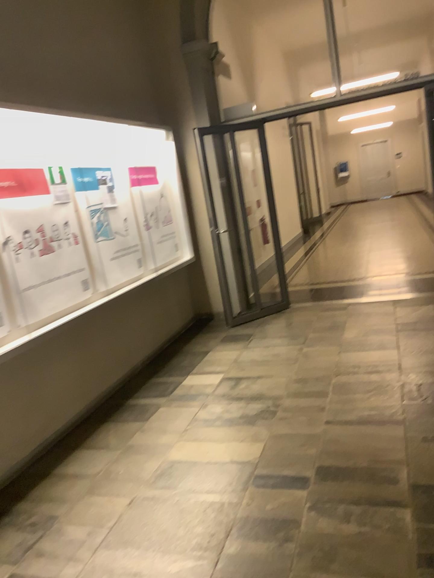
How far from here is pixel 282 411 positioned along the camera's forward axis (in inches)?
124

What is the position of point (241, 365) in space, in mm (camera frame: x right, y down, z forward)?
(217, 695, 4035)

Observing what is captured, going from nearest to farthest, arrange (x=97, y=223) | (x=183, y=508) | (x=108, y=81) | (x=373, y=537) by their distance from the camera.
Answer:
(x=373, y=537) < (x=183, y=508) < (x=97, y=223) < (x=108, y=81)

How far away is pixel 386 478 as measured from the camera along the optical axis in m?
2.29

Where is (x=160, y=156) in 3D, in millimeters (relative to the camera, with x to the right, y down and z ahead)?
(-555, -1272, 4836)

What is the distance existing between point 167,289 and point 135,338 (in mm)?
667

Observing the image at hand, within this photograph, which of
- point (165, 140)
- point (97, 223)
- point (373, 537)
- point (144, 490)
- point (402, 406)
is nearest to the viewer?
point (373, 537)

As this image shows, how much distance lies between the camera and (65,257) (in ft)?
11.2

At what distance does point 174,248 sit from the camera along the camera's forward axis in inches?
195

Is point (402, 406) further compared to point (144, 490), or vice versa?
point (402, 406)

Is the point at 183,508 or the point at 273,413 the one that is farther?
the point at 273,413

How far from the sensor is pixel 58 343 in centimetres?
332

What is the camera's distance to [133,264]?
4293mm

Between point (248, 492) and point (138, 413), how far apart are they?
1330 millimetres

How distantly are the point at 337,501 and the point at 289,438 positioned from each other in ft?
2.07

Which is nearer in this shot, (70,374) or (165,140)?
(70,374)

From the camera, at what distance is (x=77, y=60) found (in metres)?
3.87

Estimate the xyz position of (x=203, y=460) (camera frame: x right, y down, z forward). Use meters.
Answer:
(-0.07, 1.01, 2.73)

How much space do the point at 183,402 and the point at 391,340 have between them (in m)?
1.75

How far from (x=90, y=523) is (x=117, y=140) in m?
3.01

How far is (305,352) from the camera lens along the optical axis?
4.08m

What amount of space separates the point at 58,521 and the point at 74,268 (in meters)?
1.72

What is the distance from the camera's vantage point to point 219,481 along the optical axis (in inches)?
98.9
